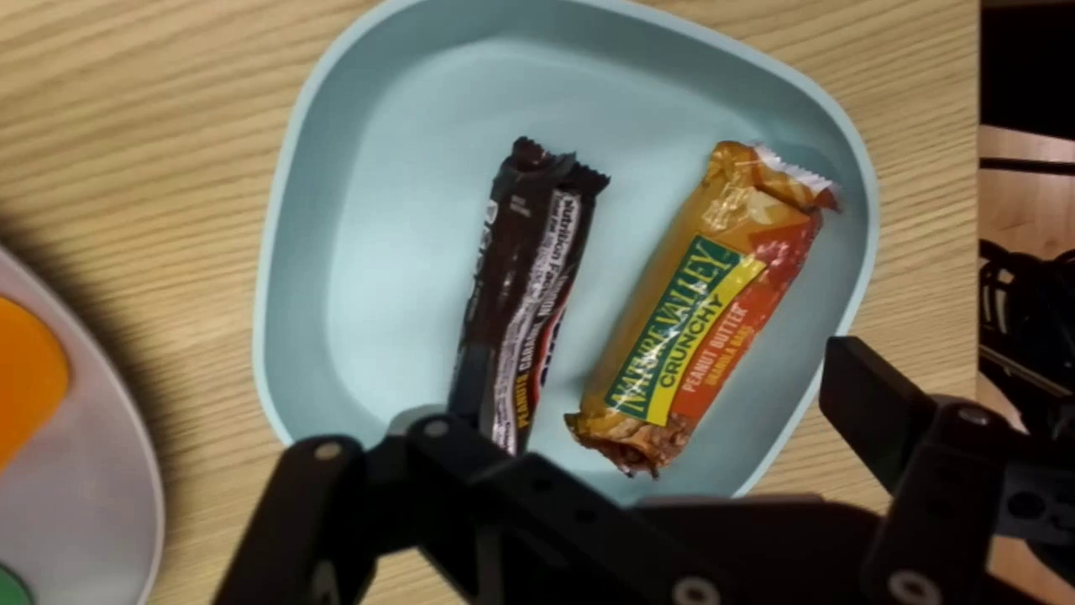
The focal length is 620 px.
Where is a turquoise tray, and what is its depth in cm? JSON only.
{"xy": [599, 76], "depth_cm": 19.8}
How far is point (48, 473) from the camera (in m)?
0.24
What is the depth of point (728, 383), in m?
0.24
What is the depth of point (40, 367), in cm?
21.0
